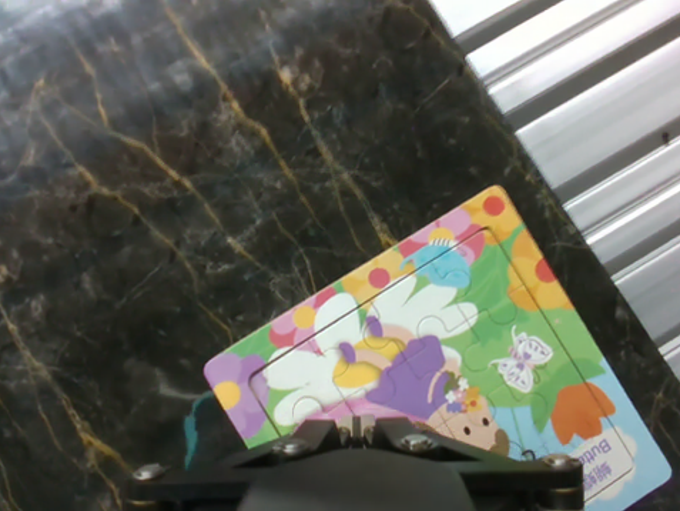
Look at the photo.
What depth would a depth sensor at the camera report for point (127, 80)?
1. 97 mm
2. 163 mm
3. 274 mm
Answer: 3
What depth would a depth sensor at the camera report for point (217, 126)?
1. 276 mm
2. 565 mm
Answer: 1
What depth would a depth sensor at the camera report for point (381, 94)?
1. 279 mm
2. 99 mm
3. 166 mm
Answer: 1
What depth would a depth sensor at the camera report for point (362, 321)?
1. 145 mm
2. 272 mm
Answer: 2
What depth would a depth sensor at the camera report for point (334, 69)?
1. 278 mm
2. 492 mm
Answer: 1
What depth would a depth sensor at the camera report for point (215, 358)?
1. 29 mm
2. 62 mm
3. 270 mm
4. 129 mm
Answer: 3
